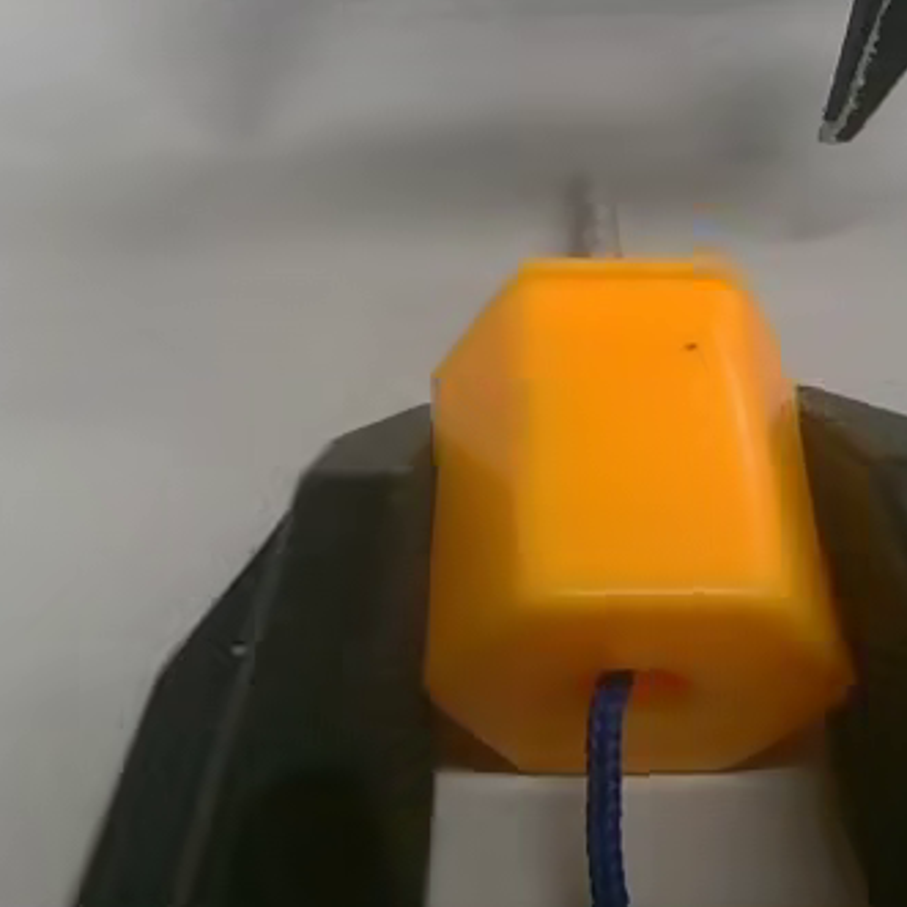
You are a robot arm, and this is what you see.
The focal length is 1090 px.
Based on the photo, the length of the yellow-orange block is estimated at 4.1 centimeters.
